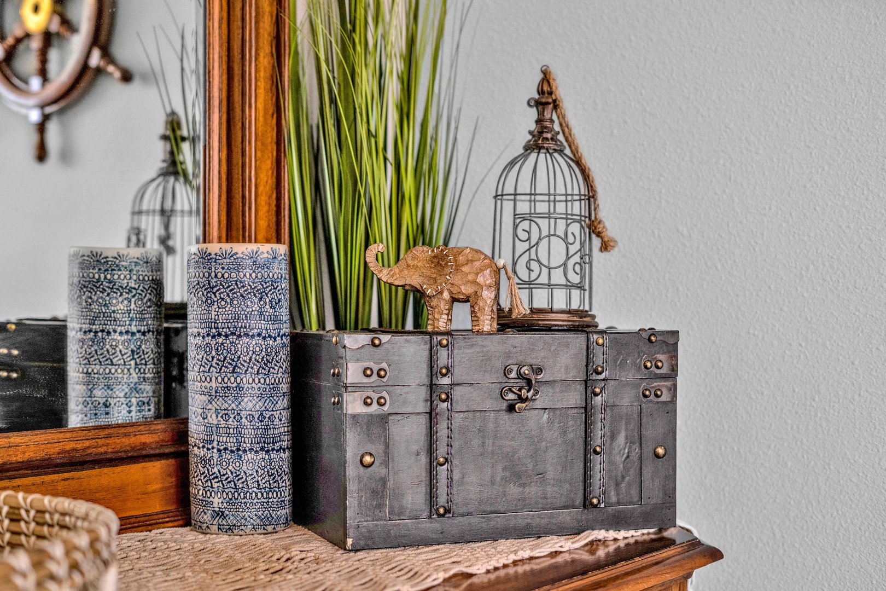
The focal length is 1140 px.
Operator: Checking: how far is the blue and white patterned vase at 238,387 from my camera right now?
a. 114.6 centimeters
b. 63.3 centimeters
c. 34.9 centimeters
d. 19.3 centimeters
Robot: a
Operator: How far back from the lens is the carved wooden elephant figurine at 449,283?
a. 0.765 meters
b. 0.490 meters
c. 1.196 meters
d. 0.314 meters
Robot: c
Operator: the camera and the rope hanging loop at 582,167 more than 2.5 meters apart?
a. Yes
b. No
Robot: b
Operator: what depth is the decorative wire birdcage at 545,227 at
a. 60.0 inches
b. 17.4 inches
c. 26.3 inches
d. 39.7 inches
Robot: a
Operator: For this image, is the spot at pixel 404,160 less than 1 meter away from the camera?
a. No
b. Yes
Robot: a
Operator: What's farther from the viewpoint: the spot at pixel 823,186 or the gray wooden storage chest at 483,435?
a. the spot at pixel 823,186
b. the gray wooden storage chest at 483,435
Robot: a
